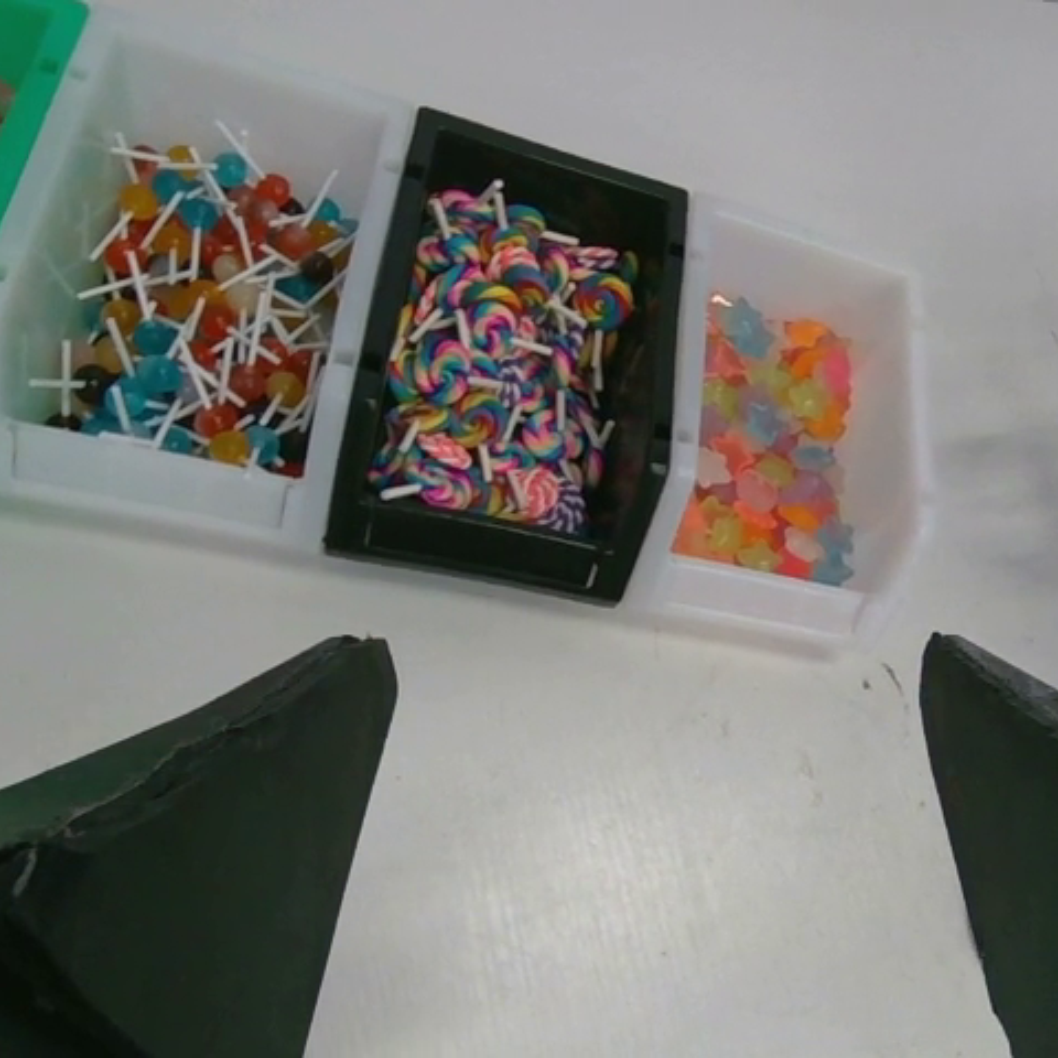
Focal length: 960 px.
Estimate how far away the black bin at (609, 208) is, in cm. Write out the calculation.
Real size ~ 18.4 cm
Edges: (481, 578), (562, 152)
Size in pixels = sqrt((562 - 481)**2 + (578 - 152)**2) = 434 px
Distance = focal length * real size / size in pixels = 960 * 18.4 / 434 = 40.7 cm
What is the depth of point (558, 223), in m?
0.432
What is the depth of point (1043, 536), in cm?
53.0
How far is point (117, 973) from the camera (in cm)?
7.9
